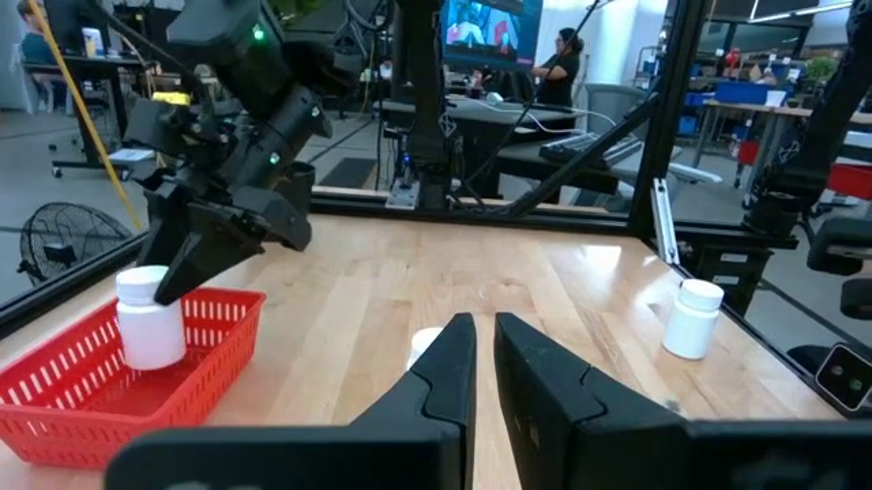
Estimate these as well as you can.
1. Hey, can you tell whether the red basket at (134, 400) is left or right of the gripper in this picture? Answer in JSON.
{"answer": "left"}
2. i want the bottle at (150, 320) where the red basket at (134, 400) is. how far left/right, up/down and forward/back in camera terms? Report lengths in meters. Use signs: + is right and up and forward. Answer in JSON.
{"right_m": -0.019, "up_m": -0.060, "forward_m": 0.010}
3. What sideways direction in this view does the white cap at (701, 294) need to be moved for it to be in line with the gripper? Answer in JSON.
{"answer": "left"}
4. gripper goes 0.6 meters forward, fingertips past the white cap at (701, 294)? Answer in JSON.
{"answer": true}
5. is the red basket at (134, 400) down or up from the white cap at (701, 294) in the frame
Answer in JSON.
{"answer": "down"}
